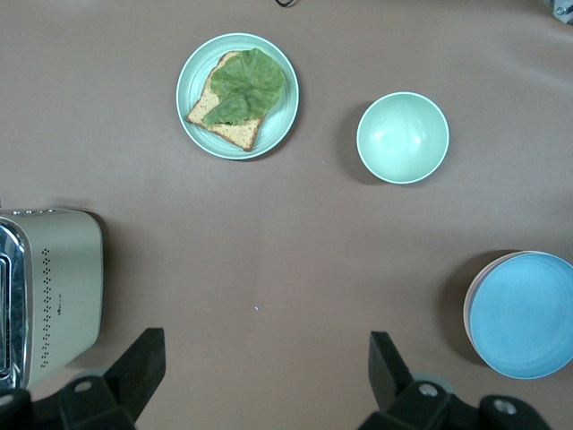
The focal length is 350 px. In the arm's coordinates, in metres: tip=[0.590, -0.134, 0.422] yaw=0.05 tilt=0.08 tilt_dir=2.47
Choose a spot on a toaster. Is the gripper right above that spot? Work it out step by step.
Toaster: at (50, 246)
Spot straight below the gripper: (299, 246)
Offset right in the image: about -0.338 m
Offset up in the image: about 0.021 m
Image right, in the arm's axes = (cos(yaw), sin(yaw)) = (cos(0.05), sin(0.05)) = (0.999, 0.050)
Image up, in the arm's axes = (-sin(yaw), cos(yaw)) = (-0.050, 0.999)
Move = offset right * image right + offset up * image up = -0.338 * (0.999, 0.050) + 0.021 * (-0.050, 0.999) = (-0.339, 0.004) m
Target = tip + move = (0.590, -0.134) + (-0.339, 0.004) = (0.251, -0.130) m
Distance to move = sqrt((-0.339)^2 + 0.004^2) = 0.339 m
Lined up (within 0.02 m)? 0.339 >= 0.02, so no
